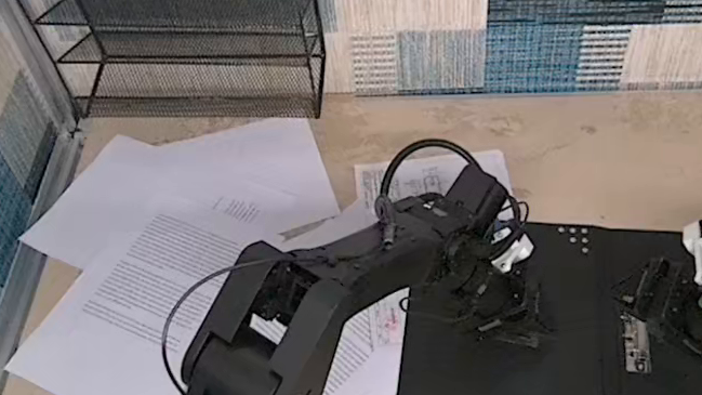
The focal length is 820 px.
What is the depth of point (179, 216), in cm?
109.5
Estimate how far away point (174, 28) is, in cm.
117.0
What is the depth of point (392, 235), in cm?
70.2
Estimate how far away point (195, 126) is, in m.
1.22
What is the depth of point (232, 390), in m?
0.59
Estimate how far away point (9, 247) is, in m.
1.11
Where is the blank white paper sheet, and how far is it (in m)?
(128, 176), 1.159 m
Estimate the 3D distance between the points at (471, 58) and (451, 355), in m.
0.46
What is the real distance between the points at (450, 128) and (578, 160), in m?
0.19
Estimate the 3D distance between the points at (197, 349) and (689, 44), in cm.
88.3
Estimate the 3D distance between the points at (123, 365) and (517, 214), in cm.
44.7
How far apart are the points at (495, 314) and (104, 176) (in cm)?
61.1
